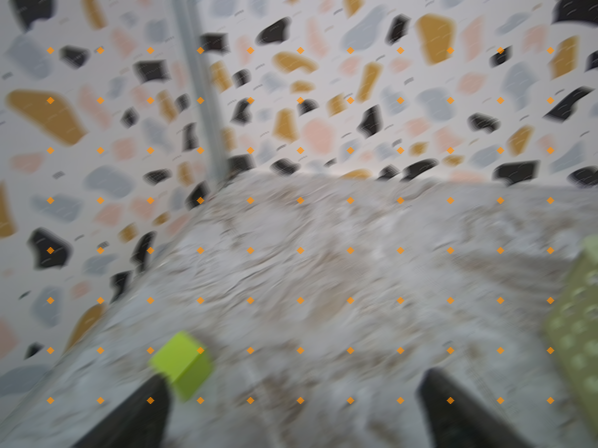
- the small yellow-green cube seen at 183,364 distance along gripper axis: 6.9 cm
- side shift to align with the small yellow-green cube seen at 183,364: 8.0 cm left
